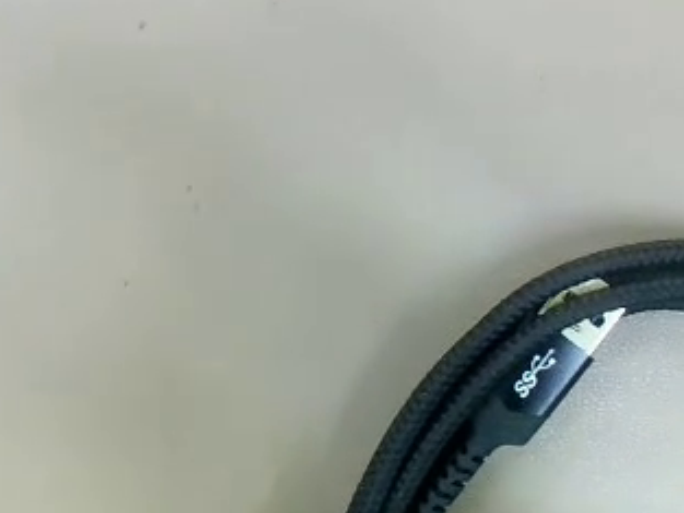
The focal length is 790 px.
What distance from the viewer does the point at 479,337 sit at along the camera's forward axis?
0.14 meters

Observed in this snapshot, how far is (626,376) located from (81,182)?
0.11 metres

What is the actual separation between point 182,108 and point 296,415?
0.06 metres

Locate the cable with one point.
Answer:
[403, 490]

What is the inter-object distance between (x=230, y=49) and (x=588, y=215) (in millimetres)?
75

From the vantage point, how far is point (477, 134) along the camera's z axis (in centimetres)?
14.7

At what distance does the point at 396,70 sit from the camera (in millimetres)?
147

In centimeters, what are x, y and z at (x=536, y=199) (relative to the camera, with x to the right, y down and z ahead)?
(3.7, -1.1, 14.8)

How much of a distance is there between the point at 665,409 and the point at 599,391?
15 millimetres

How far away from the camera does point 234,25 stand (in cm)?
14.7

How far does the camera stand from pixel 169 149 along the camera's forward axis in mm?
149

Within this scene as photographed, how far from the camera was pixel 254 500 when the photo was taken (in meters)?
0.15

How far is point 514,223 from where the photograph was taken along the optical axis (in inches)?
5.83

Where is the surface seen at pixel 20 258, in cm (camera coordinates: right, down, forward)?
(-6.4, -0.1, 15.1)

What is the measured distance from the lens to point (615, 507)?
0.15 m
